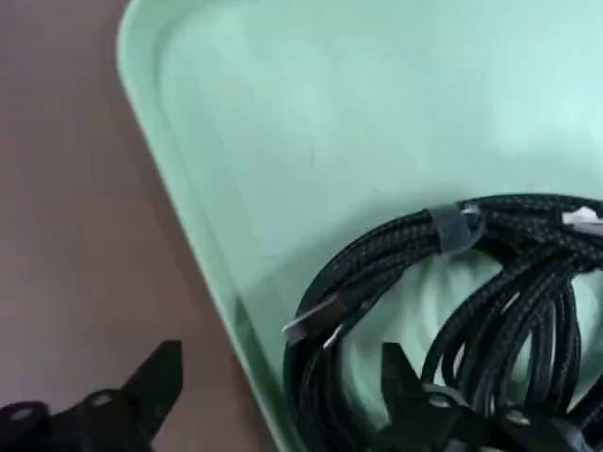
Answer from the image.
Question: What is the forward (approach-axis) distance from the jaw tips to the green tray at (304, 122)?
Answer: 2.2 centimeters

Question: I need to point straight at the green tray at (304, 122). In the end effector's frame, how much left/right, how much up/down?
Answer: right: 0.9 centimeters; up: 9.8 centimeters

